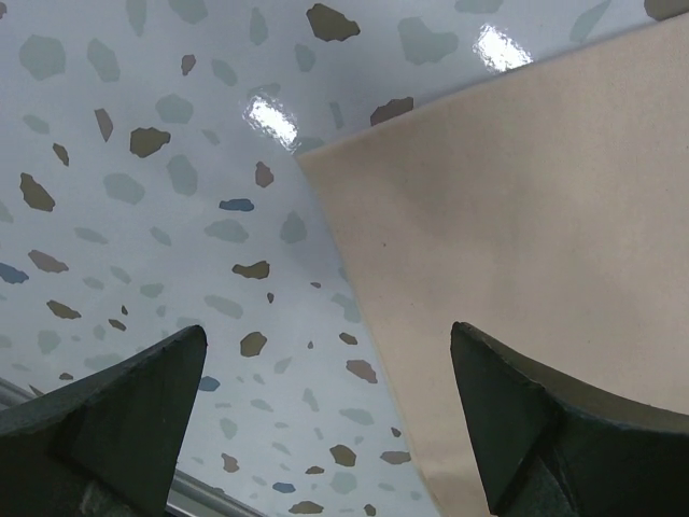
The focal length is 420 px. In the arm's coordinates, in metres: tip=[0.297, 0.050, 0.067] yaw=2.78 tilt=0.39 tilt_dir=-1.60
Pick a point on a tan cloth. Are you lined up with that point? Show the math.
Tan cloth: pixel (518, 207)
Going straight down, the gripper lands at: (347, 261)
Error right in the image ≈ 0.072 m
Error up in the image ≈ 0.031 m
Image right, in the arm's axes = (cos(yaw), sin(yaw)) = (cos(2.78), sin(2.78)) = (-0.935, 0.354)
Image up, in the arm's axes = (-sin(yaw), cos(yaw)) = (-0.354, -0.935)
Move = error right * image right + error up * image up = 0.072 * (-0.935, 0.354) + 0.031 * (-0.354, -0.935) = (-0.078, -0.003) m
Goal = tip + move = (0.297, 0.050) + (-0.078, -0.003) = (0.219, 0.047) m
Length of the move = sqrt((-0.078)^2 + (-0.003)^2) = 0.078 m
Lined up (within 0.02 m)? 0.078 >= 0.02, so no
